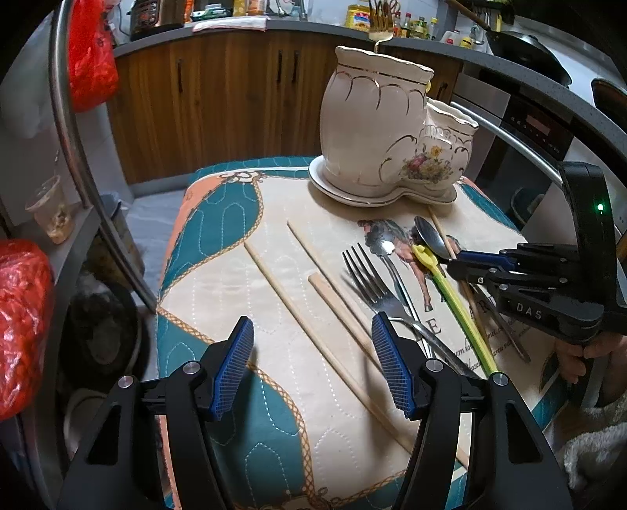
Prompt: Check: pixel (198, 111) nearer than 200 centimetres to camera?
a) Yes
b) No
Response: a

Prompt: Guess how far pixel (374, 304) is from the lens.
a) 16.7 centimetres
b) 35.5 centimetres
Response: a

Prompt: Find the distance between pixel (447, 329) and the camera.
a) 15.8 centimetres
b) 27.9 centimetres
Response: a

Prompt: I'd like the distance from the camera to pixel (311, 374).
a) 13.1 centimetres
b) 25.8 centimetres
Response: a

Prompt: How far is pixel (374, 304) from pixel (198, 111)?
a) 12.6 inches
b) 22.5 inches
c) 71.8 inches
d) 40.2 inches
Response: d

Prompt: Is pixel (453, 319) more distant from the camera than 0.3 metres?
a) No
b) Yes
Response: a

